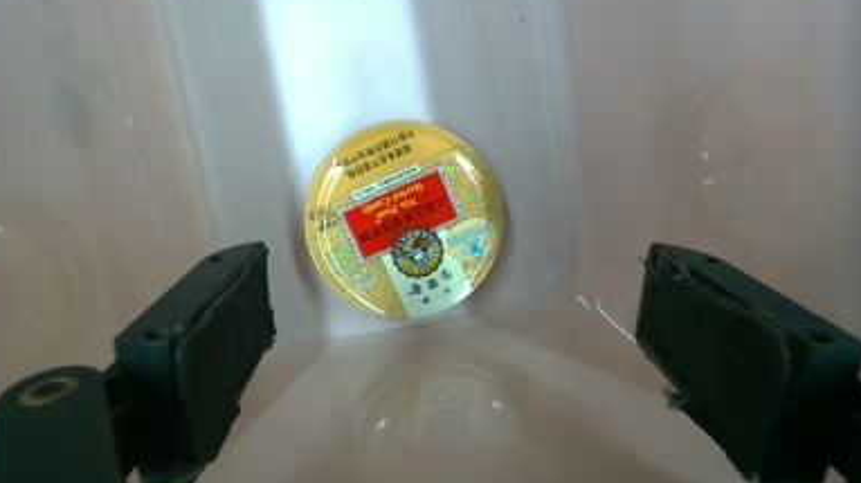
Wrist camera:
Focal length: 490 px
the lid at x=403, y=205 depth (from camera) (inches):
7
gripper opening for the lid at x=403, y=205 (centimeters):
7
